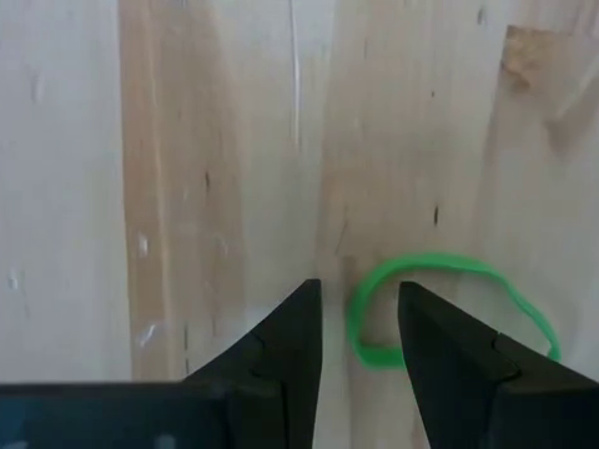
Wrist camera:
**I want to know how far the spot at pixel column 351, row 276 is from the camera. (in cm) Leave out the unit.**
11.0

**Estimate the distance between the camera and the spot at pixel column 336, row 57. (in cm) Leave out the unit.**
9.5

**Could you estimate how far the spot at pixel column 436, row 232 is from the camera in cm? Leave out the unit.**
11.0

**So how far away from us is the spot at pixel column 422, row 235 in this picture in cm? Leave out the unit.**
11.0

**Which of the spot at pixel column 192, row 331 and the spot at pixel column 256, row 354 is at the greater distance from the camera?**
spot at pixel column 192, row 331

